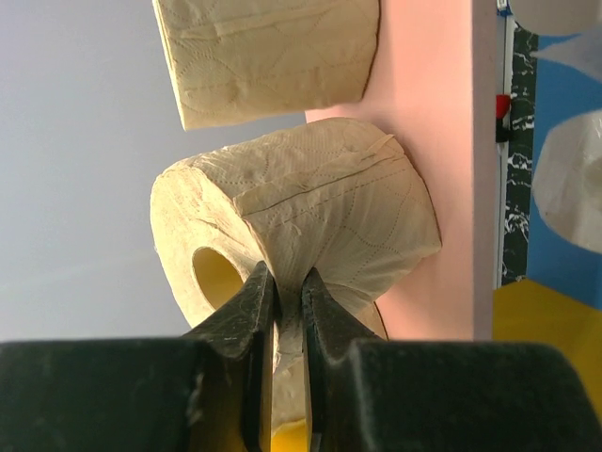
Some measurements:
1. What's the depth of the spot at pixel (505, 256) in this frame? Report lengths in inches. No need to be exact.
About 26 in.
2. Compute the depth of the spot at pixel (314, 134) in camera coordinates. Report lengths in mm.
Its depth is about 168 mm.
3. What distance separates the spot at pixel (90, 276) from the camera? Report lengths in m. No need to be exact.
The camera is 0.54 m from the spot at pixel (90, 276).
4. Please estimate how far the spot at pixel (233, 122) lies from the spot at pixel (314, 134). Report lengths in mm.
It's about 64 mm.
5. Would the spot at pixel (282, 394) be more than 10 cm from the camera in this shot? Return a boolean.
true
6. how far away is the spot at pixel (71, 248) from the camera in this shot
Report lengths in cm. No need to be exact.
Roughly 53 cm.
